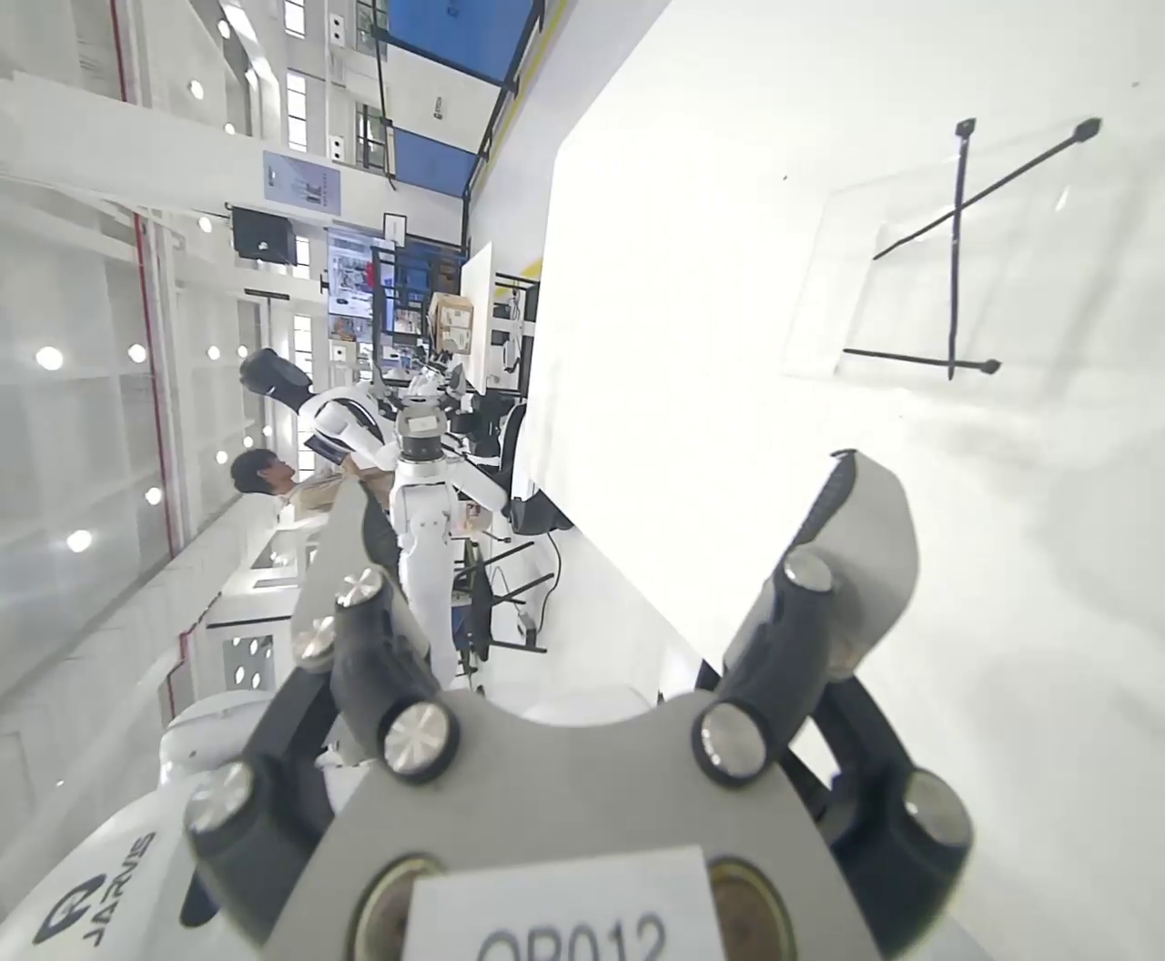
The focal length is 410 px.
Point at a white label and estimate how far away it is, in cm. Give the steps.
Location: (621, 905)
Edge pixels: (411, 904), (713, 904)
Apparent span = 713 - 411 = 302 px
Actual span ≈ 3.3 cm
Distance from the camera = focal length · actual span / apparent span = 410 · 3.3 / 302 = 4.5 cm
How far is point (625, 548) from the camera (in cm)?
49.0
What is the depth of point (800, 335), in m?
0.273
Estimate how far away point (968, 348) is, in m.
0.189
